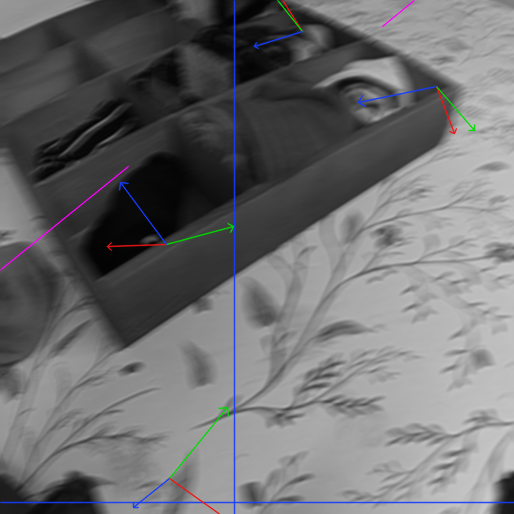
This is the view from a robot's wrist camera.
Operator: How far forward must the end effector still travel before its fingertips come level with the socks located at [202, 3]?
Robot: 34.4 cm or so.
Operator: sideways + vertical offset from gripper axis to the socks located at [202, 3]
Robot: Adjust 7.7 cm to the left and 14.9 cm up.
